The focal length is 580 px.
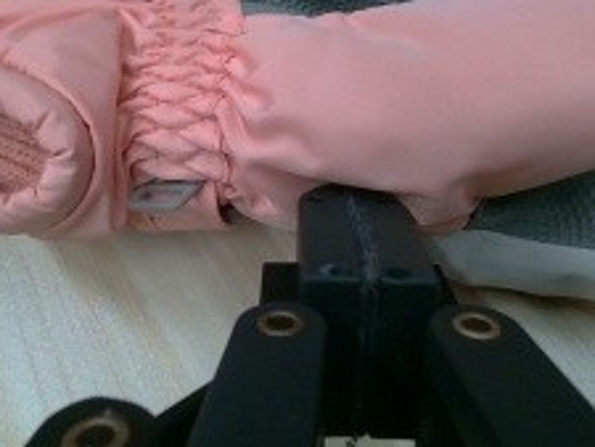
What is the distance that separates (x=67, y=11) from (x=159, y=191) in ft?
0.116

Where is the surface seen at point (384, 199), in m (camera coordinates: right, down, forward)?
(0.013, -0.004, 0.087)

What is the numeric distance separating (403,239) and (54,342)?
89 millimetres

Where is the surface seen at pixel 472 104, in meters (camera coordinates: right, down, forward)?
(0.024, -0.016, 0.079)

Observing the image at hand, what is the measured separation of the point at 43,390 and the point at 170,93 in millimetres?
74

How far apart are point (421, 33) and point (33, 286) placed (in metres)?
0.106

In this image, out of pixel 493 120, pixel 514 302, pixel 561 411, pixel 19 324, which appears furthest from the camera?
pixel 19 324

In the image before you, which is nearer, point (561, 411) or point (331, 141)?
point (561, 411)

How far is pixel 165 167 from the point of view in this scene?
0.092m

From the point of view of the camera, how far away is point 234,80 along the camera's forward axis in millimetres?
88

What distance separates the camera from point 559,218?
0.095m

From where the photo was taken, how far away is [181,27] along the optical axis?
9.5 centimetres

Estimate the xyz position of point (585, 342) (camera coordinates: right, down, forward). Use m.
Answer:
(0.057, 0.024, 0.117)

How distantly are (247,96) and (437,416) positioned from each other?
5.1cm

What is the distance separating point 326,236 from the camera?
0.077 m

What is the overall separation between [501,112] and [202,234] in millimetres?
79

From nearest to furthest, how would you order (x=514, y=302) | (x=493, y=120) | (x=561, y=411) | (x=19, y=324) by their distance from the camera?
(x=561, y=411) < (x=493, y=120) < (x=514, y=302) < (x=19, y=324)

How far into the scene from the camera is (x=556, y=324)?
115 millimetres

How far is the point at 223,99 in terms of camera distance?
9.0 cm

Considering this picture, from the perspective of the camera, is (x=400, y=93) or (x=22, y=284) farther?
(x=22, y=284)

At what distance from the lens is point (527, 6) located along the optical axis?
8.2 centimetres

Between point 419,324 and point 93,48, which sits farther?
point 93,48

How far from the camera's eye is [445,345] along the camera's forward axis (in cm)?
6.2
